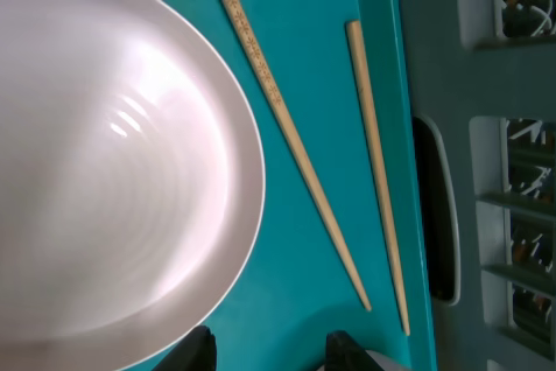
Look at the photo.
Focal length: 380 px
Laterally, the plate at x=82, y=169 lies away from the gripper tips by 9cm to the left.
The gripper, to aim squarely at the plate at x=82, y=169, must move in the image up.
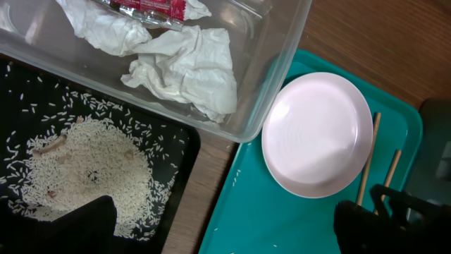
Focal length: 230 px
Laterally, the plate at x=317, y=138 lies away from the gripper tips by 14cm to the right.
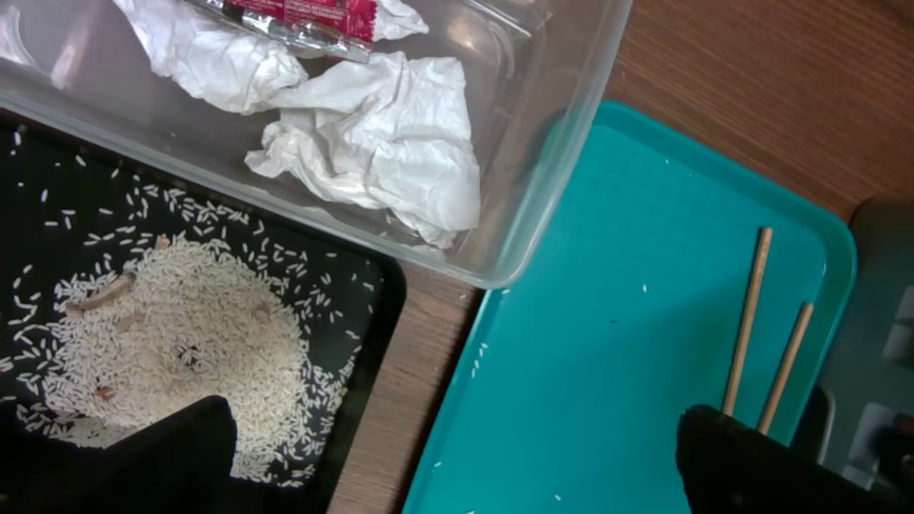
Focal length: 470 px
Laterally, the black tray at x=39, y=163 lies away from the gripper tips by 24cm to the left.
